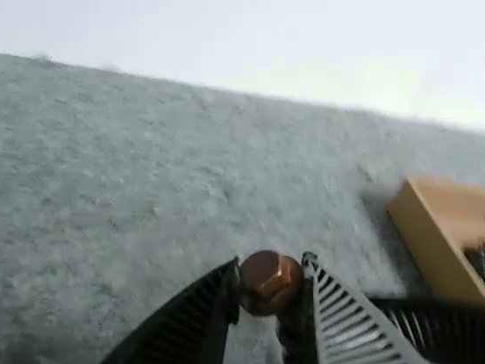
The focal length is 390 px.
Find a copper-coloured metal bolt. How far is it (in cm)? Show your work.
Position in the image: (267, 283)
Endpoints: (270, 315), (272, 250)
Size in the image = √((272 - 270)² + (315 - 250)²) = 65 px
Real size ≈ 2.1 cm
Depth = focal length · real size / size in the image = 390 · 2.1 / 65 = 12.6 cm
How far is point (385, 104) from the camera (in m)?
0.546
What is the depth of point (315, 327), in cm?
9.8
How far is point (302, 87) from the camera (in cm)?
48.5
